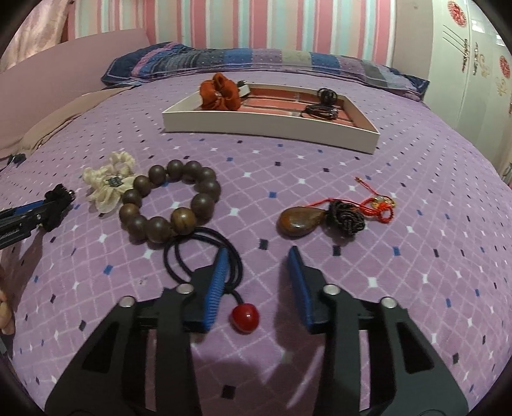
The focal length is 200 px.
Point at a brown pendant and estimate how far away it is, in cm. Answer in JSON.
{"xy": [297, 221], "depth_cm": 13.9}
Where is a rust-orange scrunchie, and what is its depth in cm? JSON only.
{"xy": [219, 84], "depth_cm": 31.9}
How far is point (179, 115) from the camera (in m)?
0.263
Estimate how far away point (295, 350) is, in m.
0.083
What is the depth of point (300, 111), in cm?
35.9
